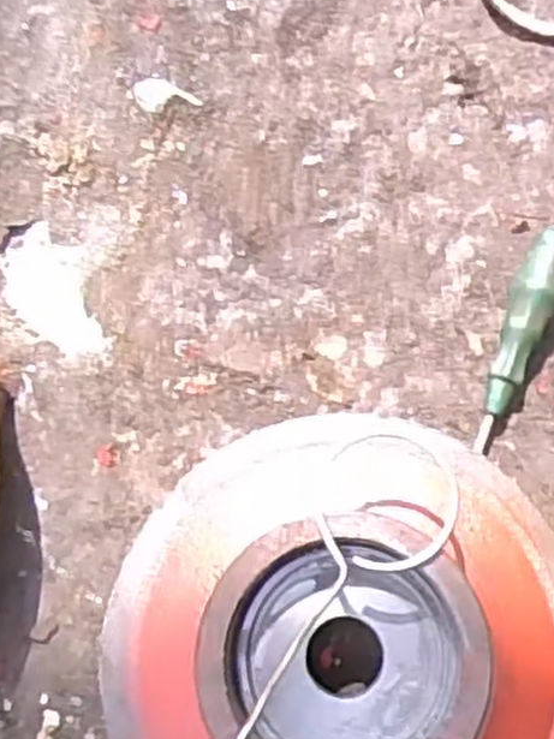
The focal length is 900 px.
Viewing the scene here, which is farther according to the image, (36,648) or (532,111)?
(532,111)

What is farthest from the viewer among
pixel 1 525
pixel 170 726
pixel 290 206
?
pixel 290 206

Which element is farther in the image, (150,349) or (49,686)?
(150,349)

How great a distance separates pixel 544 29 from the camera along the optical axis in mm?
493

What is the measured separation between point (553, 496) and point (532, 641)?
0.072 meters

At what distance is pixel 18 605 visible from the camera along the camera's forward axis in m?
0.417

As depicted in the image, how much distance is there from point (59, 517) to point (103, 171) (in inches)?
7.39

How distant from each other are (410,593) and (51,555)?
168mm

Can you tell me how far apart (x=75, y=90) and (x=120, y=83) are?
2.6 cm

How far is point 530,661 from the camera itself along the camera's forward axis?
14.55 inches

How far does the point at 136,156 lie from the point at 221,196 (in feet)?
0.179

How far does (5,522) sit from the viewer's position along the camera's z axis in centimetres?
42.8

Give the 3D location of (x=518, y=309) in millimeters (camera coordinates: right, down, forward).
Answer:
(115, -29, 421)

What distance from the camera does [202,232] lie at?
1.556 feet

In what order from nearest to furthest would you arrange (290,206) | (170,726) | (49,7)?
(170,726) → (290,206) → (49,7)

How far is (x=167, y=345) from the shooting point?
452mm

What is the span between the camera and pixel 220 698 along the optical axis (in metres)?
0.342

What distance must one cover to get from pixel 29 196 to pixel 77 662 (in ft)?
0.794

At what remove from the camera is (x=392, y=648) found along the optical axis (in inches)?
14.27

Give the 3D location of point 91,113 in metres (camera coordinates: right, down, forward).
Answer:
(-0.101, -0.141, 0.504)

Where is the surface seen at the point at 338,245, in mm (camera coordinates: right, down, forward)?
(32, -64, 465)

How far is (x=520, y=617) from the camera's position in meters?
0.374
